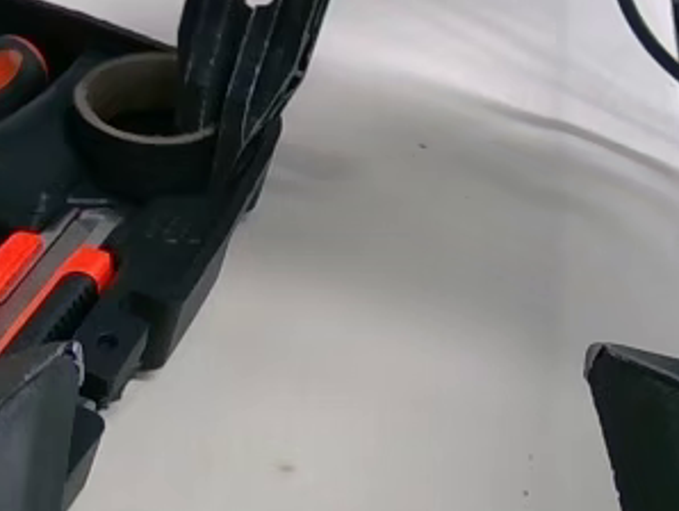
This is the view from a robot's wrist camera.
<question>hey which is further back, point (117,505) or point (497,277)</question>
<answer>Point (497,277)</answer>
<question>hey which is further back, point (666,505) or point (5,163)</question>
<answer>Point (5,163)</answer>
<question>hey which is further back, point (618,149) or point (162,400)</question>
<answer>Point (618,149)</answer>
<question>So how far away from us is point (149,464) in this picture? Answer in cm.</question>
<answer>20 cm</answer>
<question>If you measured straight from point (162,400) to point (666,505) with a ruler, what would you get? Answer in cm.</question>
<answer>15 cm</answer>
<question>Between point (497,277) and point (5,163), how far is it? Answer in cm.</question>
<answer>15 cm</answer>
